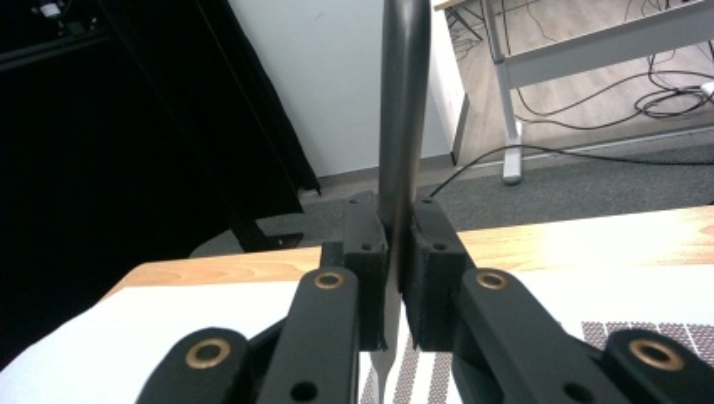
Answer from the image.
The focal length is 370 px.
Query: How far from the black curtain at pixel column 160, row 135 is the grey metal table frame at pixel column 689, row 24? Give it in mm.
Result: 1991
